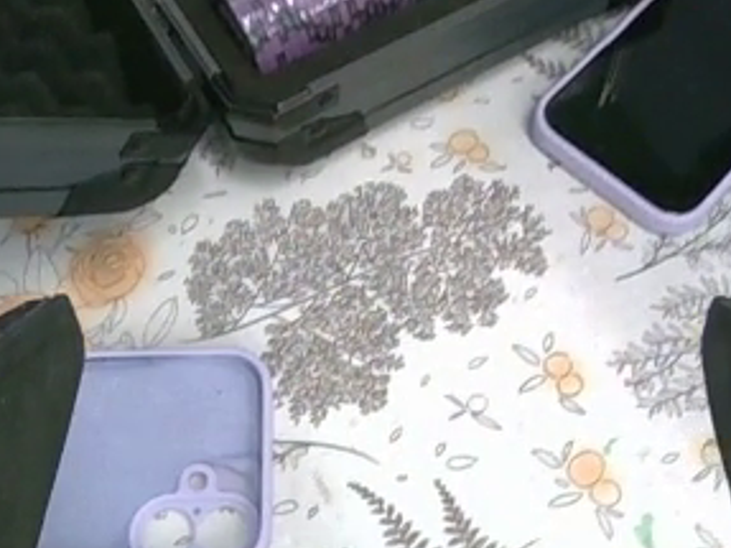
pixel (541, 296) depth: 39 cm
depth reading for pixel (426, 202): 41 cm
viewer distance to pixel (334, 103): 39 cm
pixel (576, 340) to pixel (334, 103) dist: 12 cm
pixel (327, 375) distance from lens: 38 cm
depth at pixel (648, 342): 38 cm
